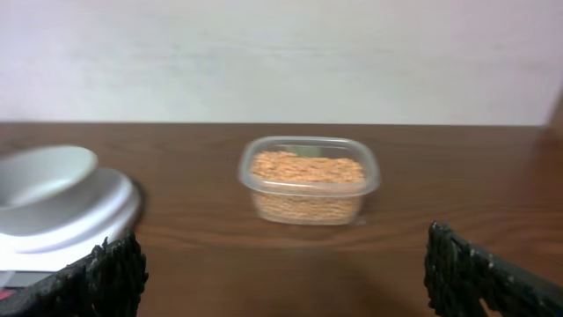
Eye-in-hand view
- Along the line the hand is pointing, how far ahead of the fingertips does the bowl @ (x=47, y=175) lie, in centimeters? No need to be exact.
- 23 centimeters
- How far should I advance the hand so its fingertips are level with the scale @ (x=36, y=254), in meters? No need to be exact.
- 0.14 meters
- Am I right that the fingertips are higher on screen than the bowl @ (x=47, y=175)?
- No
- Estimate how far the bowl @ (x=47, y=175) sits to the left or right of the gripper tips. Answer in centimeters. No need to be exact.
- 29 centimeters left
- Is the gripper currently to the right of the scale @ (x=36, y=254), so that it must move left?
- Yes
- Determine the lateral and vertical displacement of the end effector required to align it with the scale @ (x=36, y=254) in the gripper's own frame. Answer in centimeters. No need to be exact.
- 24 centimeters left and 14 centimeters down
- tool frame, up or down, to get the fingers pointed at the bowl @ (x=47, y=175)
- Down
